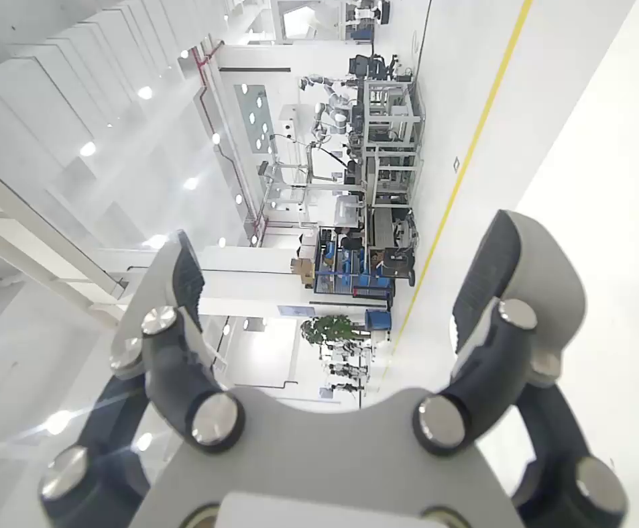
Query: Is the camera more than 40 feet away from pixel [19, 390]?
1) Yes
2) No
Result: 2)
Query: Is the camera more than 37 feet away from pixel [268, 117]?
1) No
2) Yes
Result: 1)
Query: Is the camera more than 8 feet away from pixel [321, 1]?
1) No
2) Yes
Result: 2)
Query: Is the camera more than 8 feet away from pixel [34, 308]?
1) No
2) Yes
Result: 2)
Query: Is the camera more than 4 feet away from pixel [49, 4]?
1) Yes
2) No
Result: 1)
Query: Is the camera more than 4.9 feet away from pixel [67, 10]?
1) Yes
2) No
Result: 1)
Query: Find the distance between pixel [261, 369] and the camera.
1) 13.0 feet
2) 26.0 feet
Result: 2)
